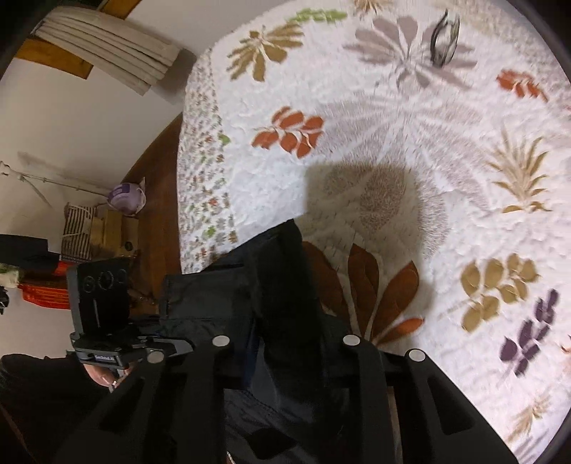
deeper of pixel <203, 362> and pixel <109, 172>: pixel <109, 172>
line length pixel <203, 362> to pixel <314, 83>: 26.7 centimeters
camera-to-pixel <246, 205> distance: 22.3 centimeters
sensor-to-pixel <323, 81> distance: 19.4 centimeters
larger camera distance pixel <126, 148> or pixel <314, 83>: pixel <126, 148>
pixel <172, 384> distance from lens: 6.0 centimeters
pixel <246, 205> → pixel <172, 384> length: 18.7 centimeters
